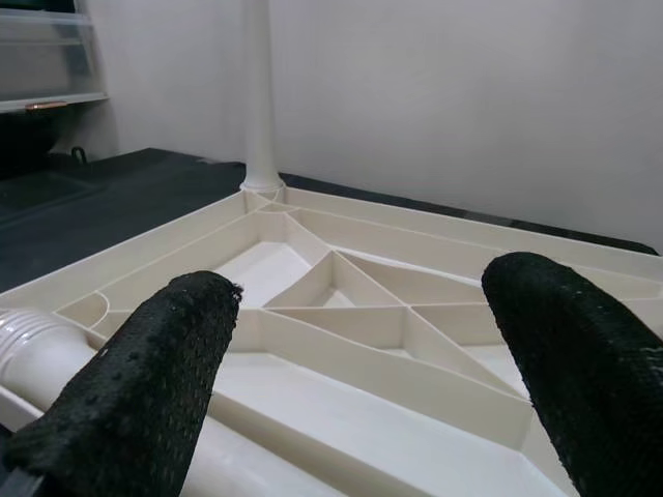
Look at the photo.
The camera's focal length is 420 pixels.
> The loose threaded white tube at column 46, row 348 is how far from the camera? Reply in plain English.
In camera coordinates, the loose threaded white tube at column 46, row 348 has a depth of 22.6 cm.
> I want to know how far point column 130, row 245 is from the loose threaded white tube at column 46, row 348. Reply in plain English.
The straight-line distance between point column 130, row 245 and the loose threaded white tube at column 46, row 348 is 14.0 cm.
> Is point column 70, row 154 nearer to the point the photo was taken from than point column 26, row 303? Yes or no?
no
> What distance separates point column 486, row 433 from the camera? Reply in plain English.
The distance between the lens and point column 486, row 433 is 21.5 cm.
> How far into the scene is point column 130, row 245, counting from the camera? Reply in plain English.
In this image, the depth of point column 130, row 245 is roughly 35.3 cm.
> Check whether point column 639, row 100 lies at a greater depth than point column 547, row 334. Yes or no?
yes
